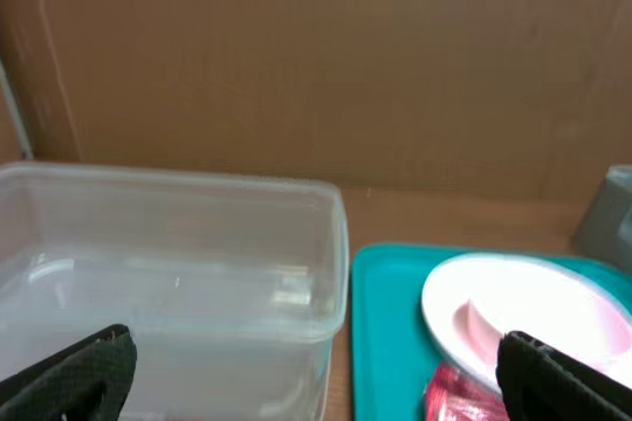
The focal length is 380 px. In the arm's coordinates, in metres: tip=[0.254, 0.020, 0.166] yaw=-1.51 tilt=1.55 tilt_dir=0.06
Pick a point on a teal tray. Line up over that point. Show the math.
Teal tray: at (399, 356)
Where the gripper would land: below the image
Error right in the image ~ 0.083 m
Error up in the image ~ 0.156 m
Image right, in the arm's axes = (cos(yaw), sin(yaw)) = (cos(-1.51), sin(-1.51)) = (0.061, -0.998)
Image up, in the arm's axes = (-sin(yaw), cos(yaw)) = (0.998, 0.061)
Move = error right * image right + error up * image up = 0.083 * (0.061, -0.998) + 0.156 * (0.998, 0.061) = (0.161, -0.073) m
New position = tip + move = (0.254, 0.020) + (0.161, -0.073) = (0.415, -0.053) m
Distance to move = sqrt(0.161**2 + (-0.073)**2) = 0.177 m
Lined up before the move (within 0.02 m)? 0.177 >= 0.02, so no
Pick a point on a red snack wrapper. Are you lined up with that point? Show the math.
Red snack wrapper: at (459, 401)
Where the gripper would land: below the image
Error right in the image ~ 0.110 m
Error up in the image ~ 0.102 m
Image right, in the arm's axes = (cos(yaw), sin(yaw)) = (cos(-1.51), sin(-1.51)) = (0.061, -0.998)
Image up, in the arm's axes = (-sin(yaw), cos(yaw)) = (0.998, 0.061)
Move = error right * image right + error up * image up = 0.110 * (0.061, -0.998) + 0.102 * (0.998, 0.061) = (0.109, -0.104) m
New position = tip + move = (0.254, 0.020) + (0.109, -0.104) = (0.363, -0.084) m
Distance to move = sqrt(0.109**2 + (-0.104)**2) = 0.151 m
Lined up (within 0.02 m)? 0.151 >= 0.02, so no
